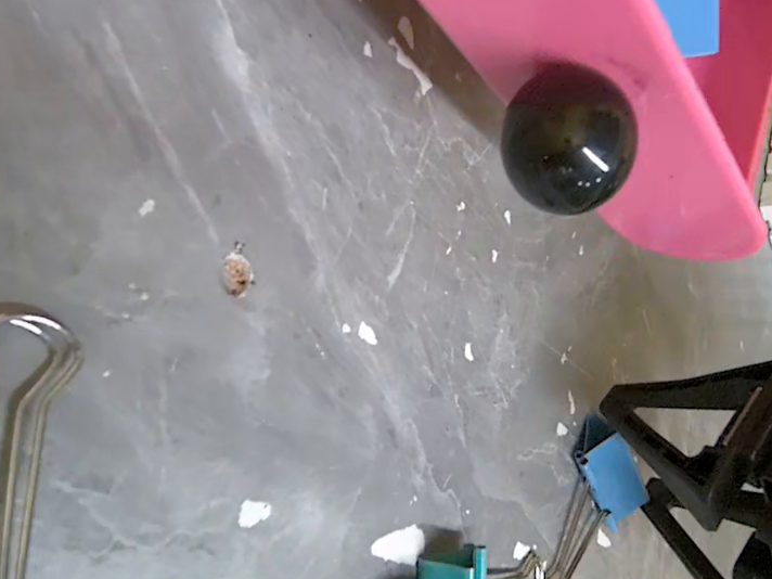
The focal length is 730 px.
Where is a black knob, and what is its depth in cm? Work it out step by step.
Pixel: (568, 132)
Edges: (501, 139), (637, 139)
Size in pixels = 637 - 501 = 136 px
True size ~ 2.9 cm
Depth = focal length * true size / size in pixels = 730 * 2.9 / 136 = 15.6 cm
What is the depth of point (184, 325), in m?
0.176
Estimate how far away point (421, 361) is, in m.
0.248
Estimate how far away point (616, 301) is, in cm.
37.5
